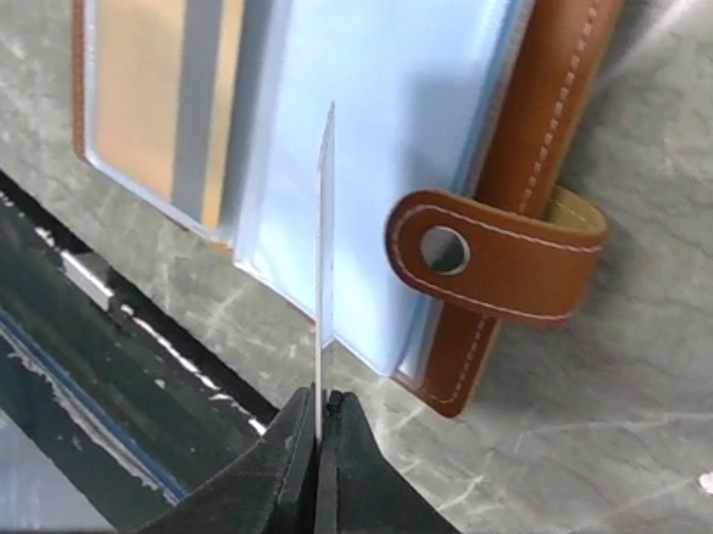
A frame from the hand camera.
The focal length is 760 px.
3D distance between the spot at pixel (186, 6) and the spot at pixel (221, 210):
5.2 cm
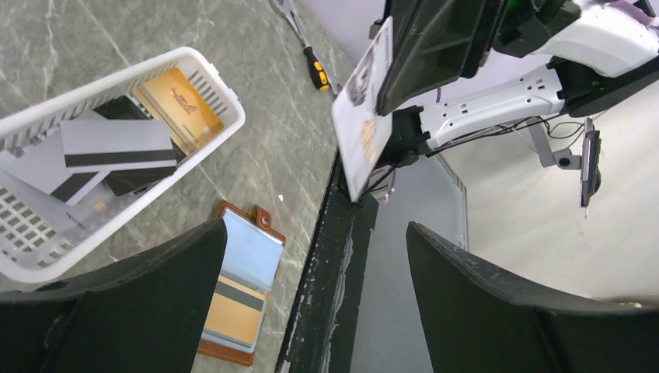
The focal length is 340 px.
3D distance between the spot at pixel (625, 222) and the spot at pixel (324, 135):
145.5 cm
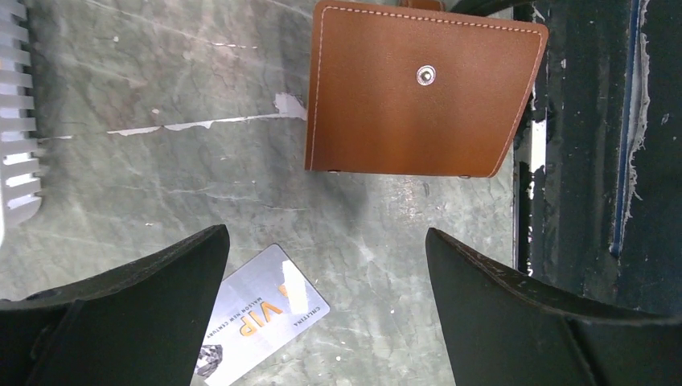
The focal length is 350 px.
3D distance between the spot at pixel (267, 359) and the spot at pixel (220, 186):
10.8 cm
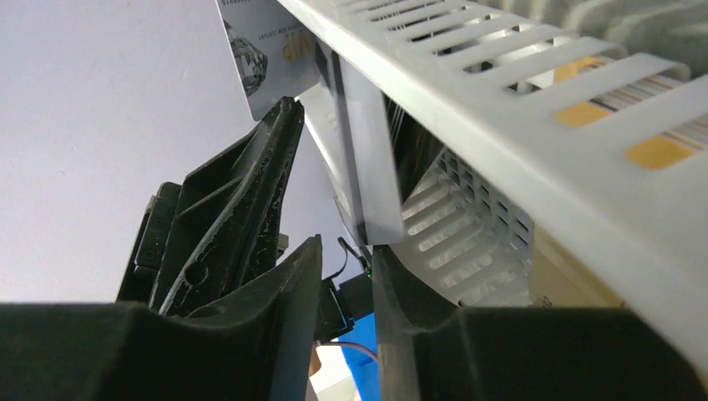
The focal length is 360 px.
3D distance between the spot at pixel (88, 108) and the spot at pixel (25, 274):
35.5 cm
